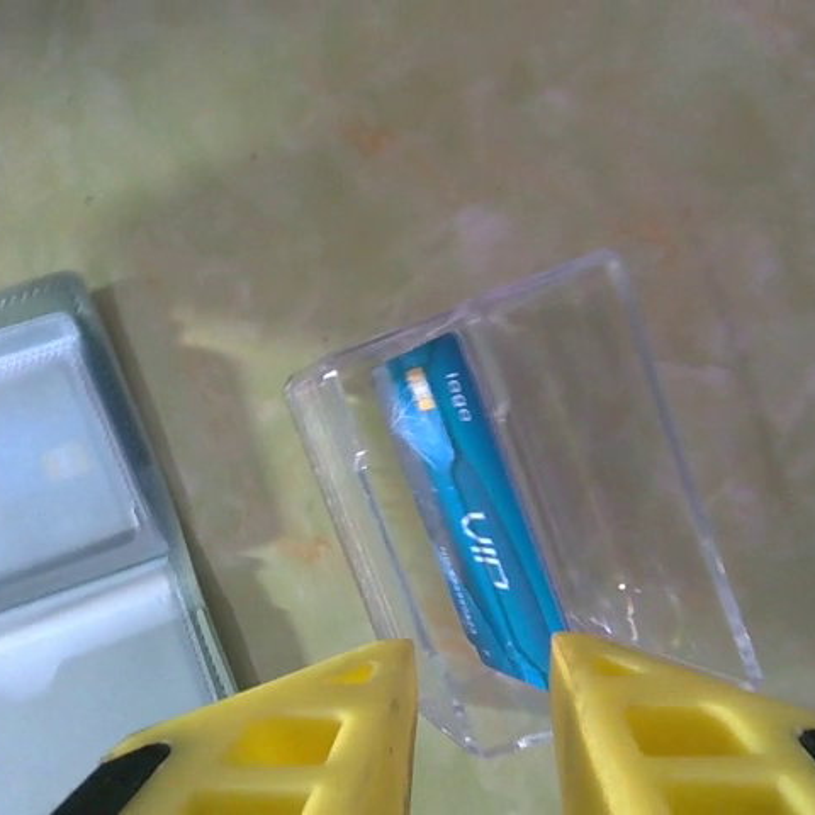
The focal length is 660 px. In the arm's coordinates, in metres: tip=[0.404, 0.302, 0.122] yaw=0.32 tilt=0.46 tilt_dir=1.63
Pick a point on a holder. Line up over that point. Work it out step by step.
Holder: pixel (43, 493)
Going straight down, the gripper lands at: (446, 560)
Gap right in the picture ≈ -0.106 m
Gap up in the picture ≈ 0.018 m
Picture right, in the arm's axes = (cos(yaw), sin(yaw)) = (cos(0.32), sin(0.32)) = (0.949, 0.315)
Picture up, in the arm's axes = (-sin(yaw), cos(yaw)) = (-0.315, 0.949)
Move = gap right × picture right + gap up × picture up = -0.106 × (0.949, 0.315) + 0.018 × (-0.315, 0.949) = (-0.106, -0.016) m
Goal = tip + move = (0.404, 0.302) + (-0.106, -0.016) = (0.298, 0.286) m
Distance to move = √((-0.106)² + (-0.016)²) = 0.107 m
Lined up to begin with (within 0.02 m)? 0.107 ≥ 0.02, so no
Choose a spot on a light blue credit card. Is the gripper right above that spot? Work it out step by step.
Light blue credit card: pixel (476, 518)
Going straight down, the gripper lands at: (446, 560)
Gap right in the picture ≈ 0.007 m
Gap up in the picture ≈ 0.011 m
Picture right, in the arm's axes = (cos(yaw), sin(yaw)) = (cos(0.32), sin(0.32)) = (0.949, 0.315)
Picture up, in the arm's axes = (-sin(yaw), cos(yaw)) = (-0.315, 0.949)
Move = gap right × picture right + gap up × picture up = 0.007 × (0.949, 0.315) + 0.011 × (-0.315, 0.949) = (0.003, 0.013) m
Goal = tip + move = (0.404, 0.302) + (0.003, 0.013) = (0.407, 0.315) m
Distance to move = √(0.003² + 0.013²) = 0.013 m
Lined up (within 0.02 m)? 0.013 < 0.02, so yes
